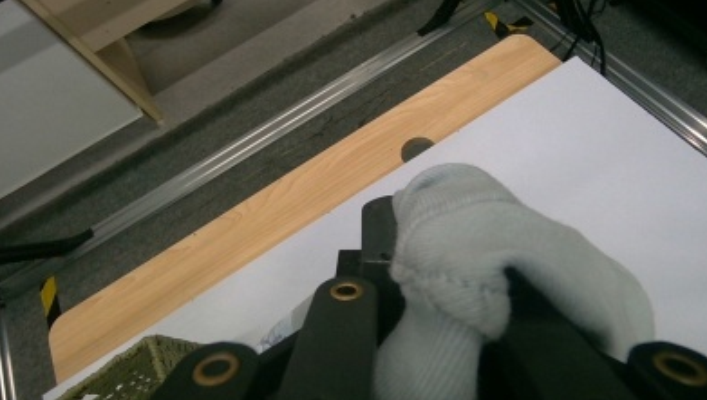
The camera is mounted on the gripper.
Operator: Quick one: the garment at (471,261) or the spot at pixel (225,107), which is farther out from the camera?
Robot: the spot at pixel (225,107)
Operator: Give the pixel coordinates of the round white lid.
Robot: no round white lid in this image
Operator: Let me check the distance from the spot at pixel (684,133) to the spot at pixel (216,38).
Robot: approx. 1.63 m
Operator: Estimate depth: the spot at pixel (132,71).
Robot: approx. 1.50 m
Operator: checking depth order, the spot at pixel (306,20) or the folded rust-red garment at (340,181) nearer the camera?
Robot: folded rust-red garment not visible
